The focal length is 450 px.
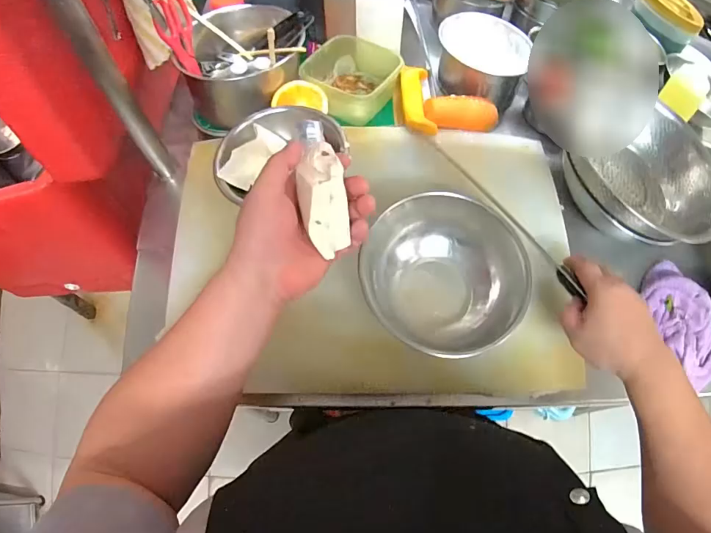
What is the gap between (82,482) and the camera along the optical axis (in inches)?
9.87

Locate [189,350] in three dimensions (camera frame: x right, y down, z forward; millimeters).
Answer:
(-120, 59, 306)

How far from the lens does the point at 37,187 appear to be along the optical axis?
20.88 inches

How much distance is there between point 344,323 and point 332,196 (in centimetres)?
20.8

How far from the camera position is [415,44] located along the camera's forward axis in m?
0.70

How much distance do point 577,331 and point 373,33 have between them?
47.8 centimetres

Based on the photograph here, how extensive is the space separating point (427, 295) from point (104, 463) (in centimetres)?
35.1

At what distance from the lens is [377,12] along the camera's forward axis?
56.3 centimetres

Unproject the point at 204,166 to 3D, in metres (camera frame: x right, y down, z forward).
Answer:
(-0.200, -0.140, 0.576)

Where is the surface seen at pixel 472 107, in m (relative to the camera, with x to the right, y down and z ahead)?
(0.158, -0.218, 0.571)

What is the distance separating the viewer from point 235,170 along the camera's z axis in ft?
1.59

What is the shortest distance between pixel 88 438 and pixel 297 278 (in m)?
0.21

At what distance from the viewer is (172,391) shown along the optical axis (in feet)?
0.95

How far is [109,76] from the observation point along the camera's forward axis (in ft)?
1.34

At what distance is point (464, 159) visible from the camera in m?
0.54

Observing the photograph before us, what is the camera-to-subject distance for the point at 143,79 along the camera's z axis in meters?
0.61
